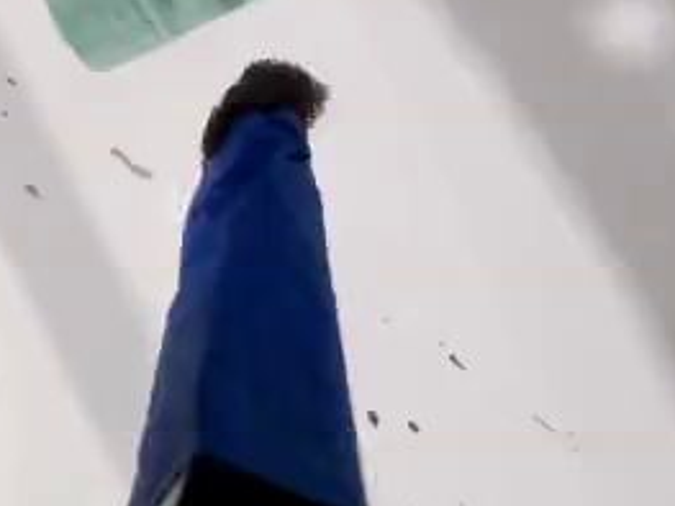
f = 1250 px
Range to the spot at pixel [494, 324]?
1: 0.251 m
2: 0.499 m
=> 1
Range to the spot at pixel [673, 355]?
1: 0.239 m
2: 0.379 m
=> 1
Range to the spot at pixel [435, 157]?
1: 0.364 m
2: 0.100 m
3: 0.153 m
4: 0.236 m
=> 4
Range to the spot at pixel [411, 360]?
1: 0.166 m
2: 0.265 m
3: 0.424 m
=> 2
